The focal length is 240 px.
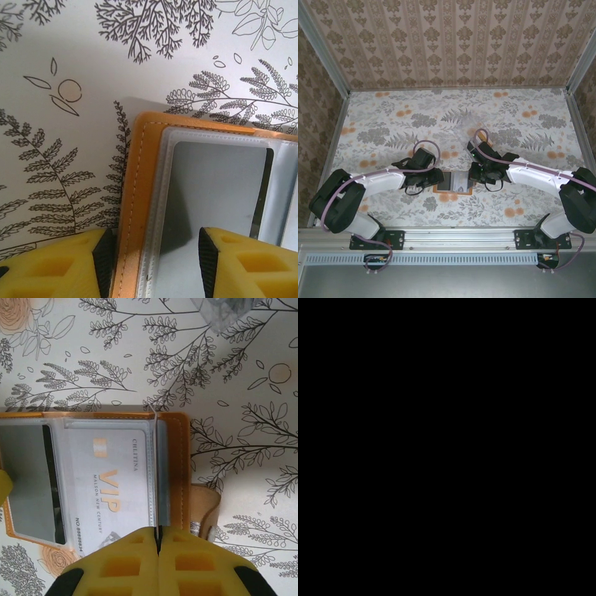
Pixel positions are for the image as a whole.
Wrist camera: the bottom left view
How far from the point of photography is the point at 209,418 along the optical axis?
124 mm

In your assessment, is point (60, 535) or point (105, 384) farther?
point (60, 535)

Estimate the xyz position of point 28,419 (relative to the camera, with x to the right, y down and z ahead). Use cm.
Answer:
(-8.0, -1.8, 16.3)

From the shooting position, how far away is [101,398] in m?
0.148

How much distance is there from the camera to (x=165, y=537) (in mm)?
80

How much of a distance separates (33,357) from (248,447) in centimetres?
14.7

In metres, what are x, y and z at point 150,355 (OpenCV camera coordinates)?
(0.001, -0.049, 0.129)

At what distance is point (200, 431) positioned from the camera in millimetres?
127

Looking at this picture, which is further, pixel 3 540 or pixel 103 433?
pixel 3 540

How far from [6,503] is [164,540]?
166mm

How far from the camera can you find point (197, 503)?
0.133 metres

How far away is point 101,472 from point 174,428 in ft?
0.171

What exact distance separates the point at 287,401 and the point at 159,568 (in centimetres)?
9.1

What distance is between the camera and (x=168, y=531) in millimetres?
85

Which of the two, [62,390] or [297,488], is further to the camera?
[62,390]

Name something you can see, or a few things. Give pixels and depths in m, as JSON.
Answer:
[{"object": "white VIP card", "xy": [110, 484], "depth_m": 0.144}, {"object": "open orange holder", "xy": [176, 459], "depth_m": 0.130}, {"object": "grey card", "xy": [23, 465], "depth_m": 0.174}, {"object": "leaf-print table", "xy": [277, 423], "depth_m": 0.111}]

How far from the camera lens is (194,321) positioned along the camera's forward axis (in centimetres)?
11.7

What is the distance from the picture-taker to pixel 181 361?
123 mm
